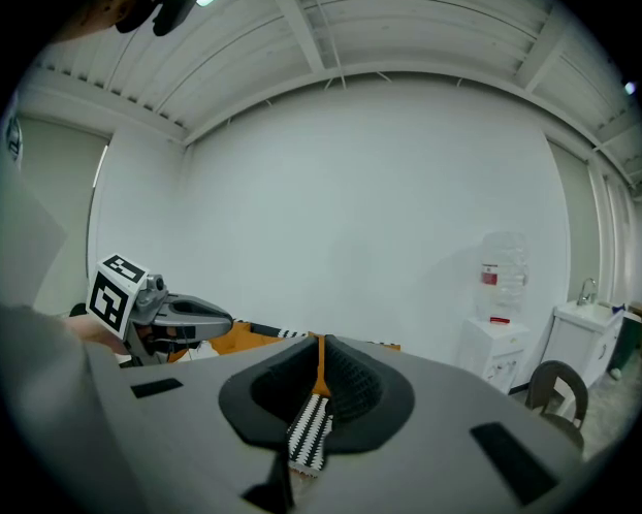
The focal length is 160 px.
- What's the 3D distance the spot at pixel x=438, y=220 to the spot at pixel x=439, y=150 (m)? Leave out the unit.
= 0.536
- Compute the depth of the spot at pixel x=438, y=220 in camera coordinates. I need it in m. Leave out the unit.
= 0.855
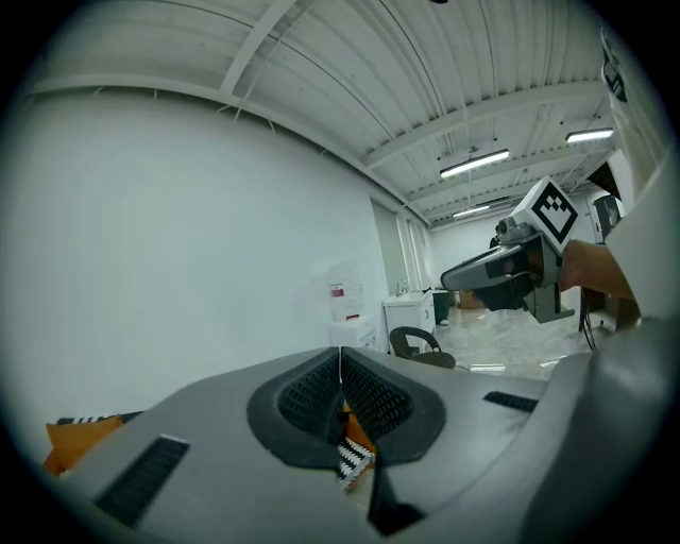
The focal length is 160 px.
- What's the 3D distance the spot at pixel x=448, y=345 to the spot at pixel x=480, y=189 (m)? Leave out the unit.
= 4.662
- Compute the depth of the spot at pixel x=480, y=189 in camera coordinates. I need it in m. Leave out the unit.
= 3.638
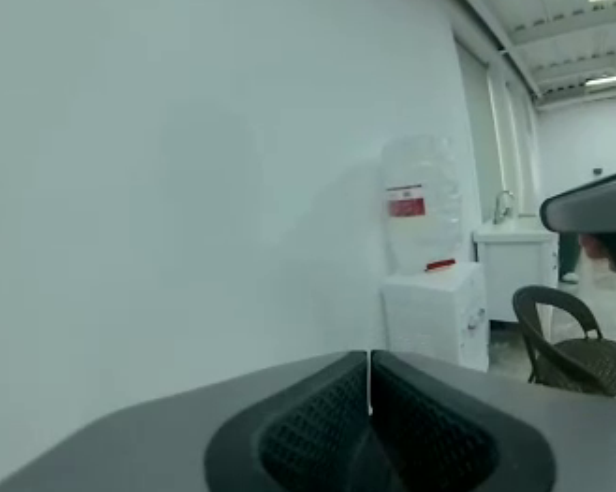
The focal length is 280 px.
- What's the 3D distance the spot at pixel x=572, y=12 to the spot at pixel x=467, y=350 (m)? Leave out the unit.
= 4.044
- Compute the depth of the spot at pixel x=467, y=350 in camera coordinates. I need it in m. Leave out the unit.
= 0.878
